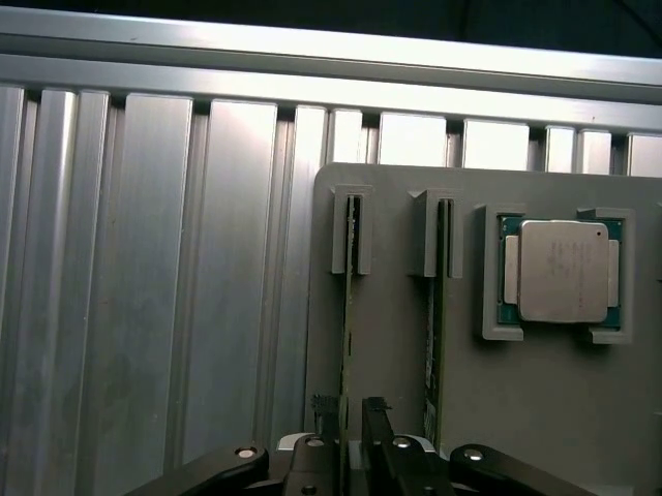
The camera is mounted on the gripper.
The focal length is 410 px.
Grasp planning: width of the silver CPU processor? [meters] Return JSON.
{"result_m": 0.044}
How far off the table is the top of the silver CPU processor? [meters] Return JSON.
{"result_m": 0.022}
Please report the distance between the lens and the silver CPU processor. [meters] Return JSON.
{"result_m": 0.169}
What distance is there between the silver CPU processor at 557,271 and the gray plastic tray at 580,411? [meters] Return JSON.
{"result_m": 0.067}
